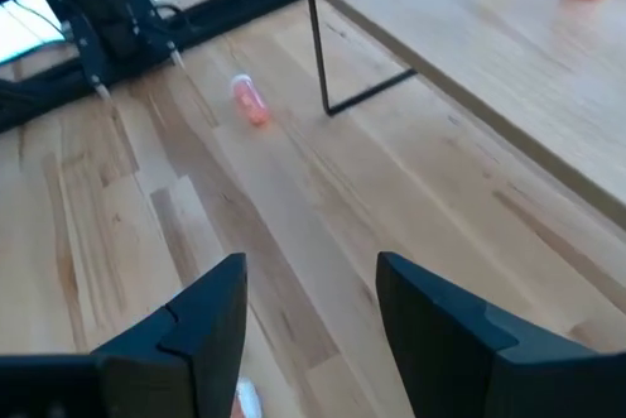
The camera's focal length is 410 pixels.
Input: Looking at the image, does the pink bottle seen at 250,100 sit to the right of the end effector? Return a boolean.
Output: False
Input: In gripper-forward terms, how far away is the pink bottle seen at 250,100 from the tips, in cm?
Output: 36.6 centimetres
